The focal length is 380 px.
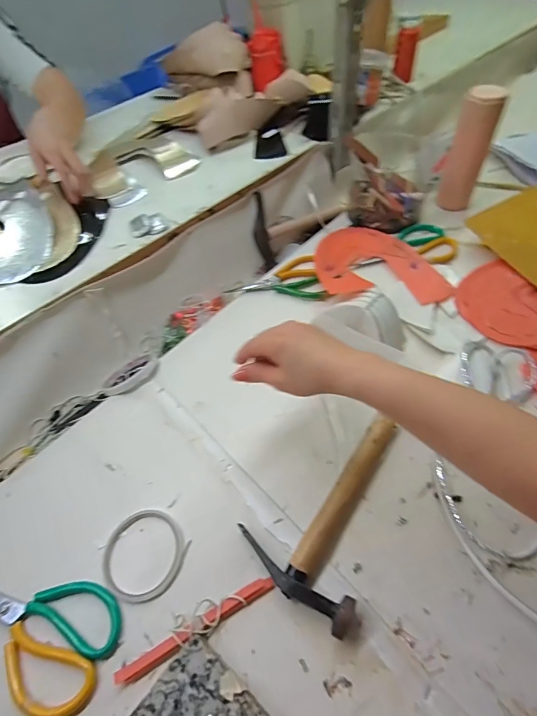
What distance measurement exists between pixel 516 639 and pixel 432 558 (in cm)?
9.1

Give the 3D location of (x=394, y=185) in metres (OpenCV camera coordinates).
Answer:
(0.237, -0.326, 0.724)

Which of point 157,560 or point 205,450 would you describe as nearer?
point 157,560

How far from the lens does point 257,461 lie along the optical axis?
480mm

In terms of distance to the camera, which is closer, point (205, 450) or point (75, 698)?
point (75, 698)

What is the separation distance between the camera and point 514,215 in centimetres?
67.8

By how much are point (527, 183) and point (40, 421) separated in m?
0.993

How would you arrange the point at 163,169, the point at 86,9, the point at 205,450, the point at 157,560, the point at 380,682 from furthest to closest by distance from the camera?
the point at 86,9 > the point at 163,169 > the point at 205,450 > the point at 157,560 > the point at 380,682

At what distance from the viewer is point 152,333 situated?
0.631 m

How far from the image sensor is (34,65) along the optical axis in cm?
81.5

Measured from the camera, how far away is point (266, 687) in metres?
0.349

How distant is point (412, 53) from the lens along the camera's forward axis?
2.796 ft

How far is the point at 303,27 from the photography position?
0.892m

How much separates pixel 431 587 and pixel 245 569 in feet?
0.622

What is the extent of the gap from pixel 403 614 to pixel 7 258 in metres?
0.699

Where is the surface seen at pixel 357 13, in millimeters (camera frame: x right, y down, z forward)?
(141, -544, 605)

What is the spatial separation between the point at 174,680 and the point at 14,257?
589 millimetres

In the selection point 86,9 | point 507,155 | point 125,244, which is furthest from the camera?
point 86,9

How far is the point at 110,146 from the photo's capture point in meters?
0.836

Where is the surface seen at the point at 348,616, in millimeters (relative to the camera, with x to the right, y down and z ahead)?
(73, 237, 352)

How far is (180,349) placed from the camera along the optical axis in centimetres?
59.4

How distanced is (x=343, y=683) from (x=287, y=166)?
753mm
